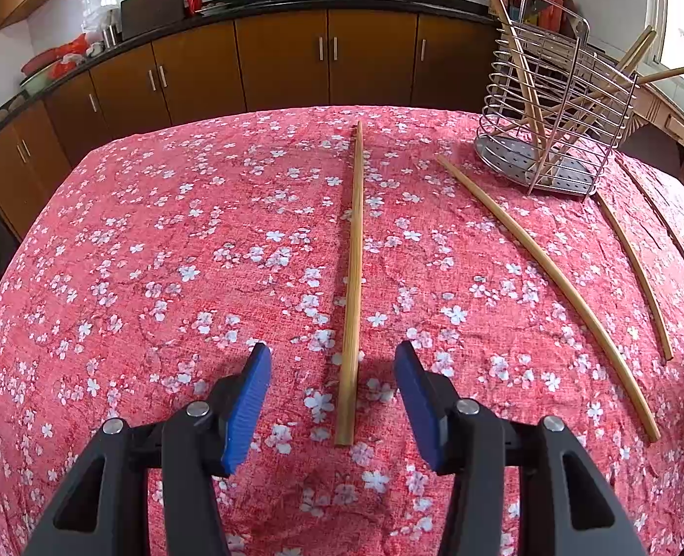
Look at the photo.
depth at the counter near <138, 259>: 163mm
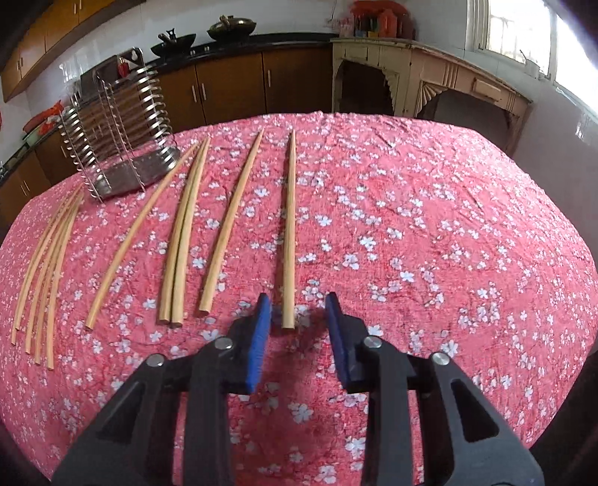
depth at the cream side table near <429, 67>: 456mm
